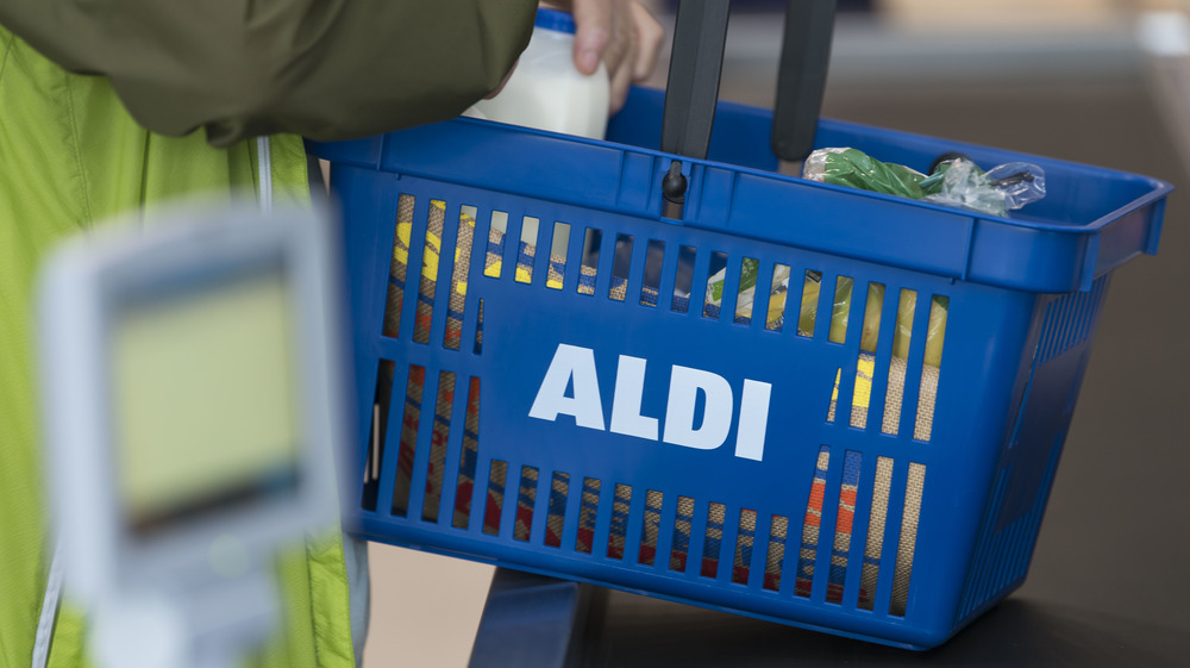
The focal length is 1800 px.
> Farther one, the blurred terminal screen near (204, 397) or the white milk bottle near (551, 85)? Use a full sentence.
Between the white milk bottle near (551, 85) and the blurred terminal screen near (204, 397), the one that lies farther from the camera is the white milk bottle.
> Check whether the distance from the camera to the plastic grocery packaging near (933, 186) is below 20 inches. Yes or no?
No.
> What's the z-distance of the surface at (843, 514) from the camera? Roughly is fine. Tell me briefly.
The depth of the surface at (843, 514) is 38 inches.
> Please estimate how far the blurred terminal screen near (204, 397) lies from the surface at (402, 418). Roughly is fine. Use a full sentence.
The actual distance between the blurred terminal screen near (204, 397) and the surface at (402, 418) is close to 17 inches.
> Checking: how far is the surface at (11, 254) from my camera right now? Roughly is fine. Use a full sentence.
The camera sees the surface at (11, 254) at a depth of 35 inches.
> How far is the surface at (482, 218) from me, looking through this camera? Roughly is fine. Use a full sentence.
Relative to the camera, the surface at (482, 218) sits at a depth of 38 inches.
> Report the point-to-point distance between the white milk bottle near (551, 85) and the plastic grocery packaging near (933, 186). Roughly is fine. Use a full sentence.
The estimated distance from the plastic grocery packaging near (933, 186) to the white milk bottle near (551, 85) is 9 inches.
> how far is the surface at (843, 514) from the surface at (482, 218) in real life
Roughly is fine. Use a full sentence.
The segment joining the surface at (482, 218) and the surface at (843, 514) has a length of 10 inches.
